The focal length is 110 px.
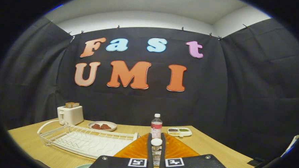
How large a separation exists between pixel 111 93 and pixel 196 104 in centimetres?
70.8

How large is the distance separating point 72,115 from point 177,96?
2.656ft

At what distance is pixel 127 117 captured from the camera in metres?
0.804

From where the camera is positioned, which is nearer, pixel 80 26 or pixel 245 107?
pixel 245 107

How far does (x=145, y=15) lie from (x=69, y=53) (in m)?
1.059

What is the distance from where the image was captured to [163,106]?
832 millimetres

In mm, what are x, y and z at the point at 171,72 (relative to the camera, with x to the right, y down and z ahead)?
(178, -111, 880)

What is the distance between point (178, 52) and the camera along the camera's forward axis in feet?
2.999

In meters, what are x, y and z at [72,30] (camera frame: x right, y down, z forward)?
(-0.979, -0.836, 0.996)

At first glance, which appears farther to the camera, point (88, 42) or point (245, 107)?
point (88, 42)

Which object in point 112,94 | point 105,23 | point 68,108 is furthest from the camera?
point 105,23

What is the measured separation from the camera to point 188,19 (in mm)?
1304

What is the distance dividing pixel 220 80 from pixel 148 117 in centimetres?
73.9

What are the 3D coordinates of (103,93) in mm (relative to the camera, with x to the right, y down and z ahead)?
(-367, 74, 825)

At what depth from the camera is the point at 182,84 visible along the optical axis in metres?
0.870

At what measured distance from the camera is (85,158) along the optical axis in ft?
0.858

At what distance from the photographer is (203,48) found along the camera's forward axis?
3.085 ft

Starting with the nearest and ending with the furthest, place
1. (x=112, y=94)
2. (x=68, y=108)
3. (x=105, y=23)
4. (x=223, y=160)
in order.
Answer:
(x=223, y=160)
(x=68, y=108)
(x=112, y=94)
(x=105, y=23)

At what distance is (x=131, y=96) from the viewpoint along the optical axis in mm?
832

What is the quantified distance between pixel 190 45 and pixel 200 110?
0.674 meters

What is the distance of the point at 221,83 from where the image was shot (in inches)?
33.41

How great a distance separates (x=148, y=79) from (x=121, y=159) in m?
0.806
